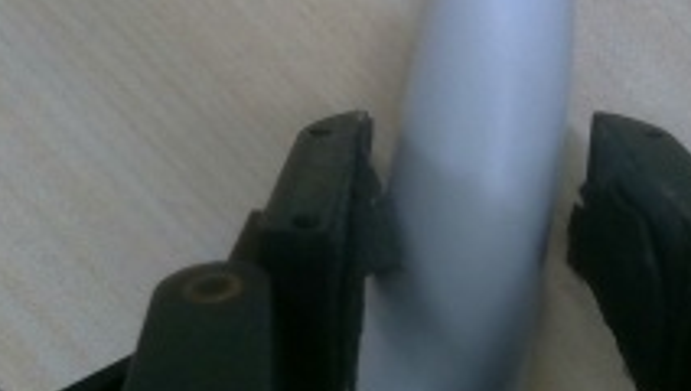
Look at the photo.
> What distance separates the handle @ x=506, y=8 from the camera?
Around 3.8in.
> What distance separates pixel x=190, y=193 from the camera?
Around 4.9in.
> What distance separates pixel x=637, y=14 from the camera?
Around 4.5in.
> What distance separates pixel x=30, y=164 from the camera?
Around 5.0in.
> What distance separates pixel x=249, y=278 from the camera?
Around 2.7in.
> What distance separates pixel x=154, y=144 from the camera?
Around 4.9in.
